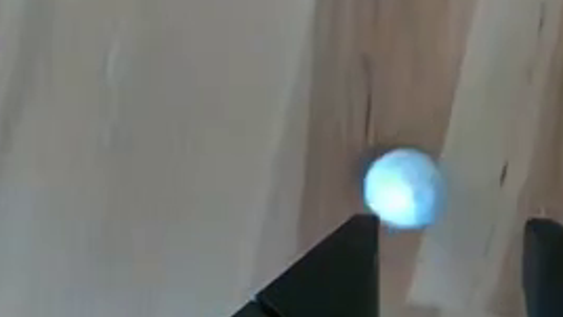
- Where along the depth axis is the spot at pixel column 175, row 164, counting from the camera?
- Depth: 0.188 metres.
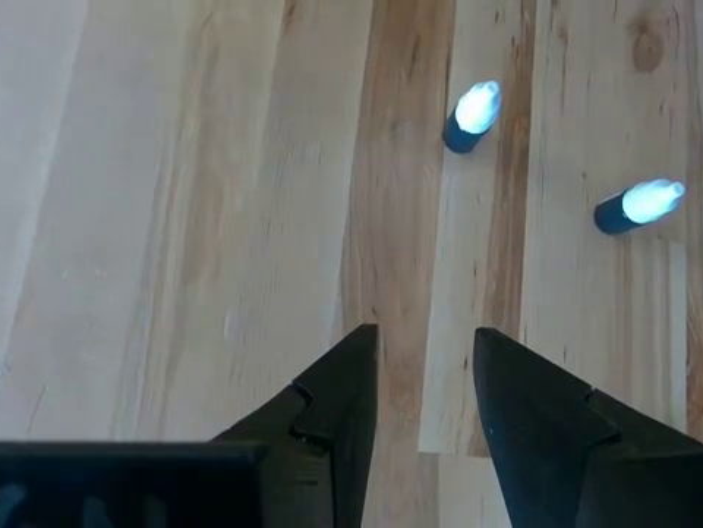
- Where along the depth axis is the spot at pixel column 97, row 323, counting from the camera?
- Depth: 0.217 metres.
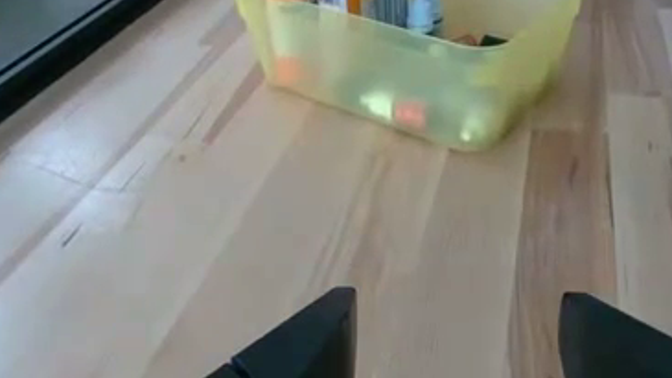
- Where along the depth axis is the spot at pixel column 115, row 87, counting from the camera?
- Depth: 0.426 metres.
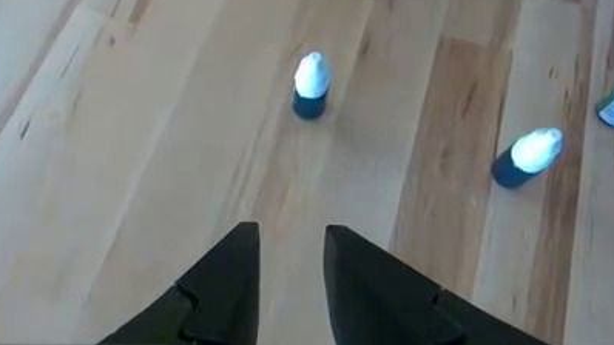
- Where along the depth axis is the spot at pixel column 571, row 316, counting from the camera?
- Depth: 0.256 metres.
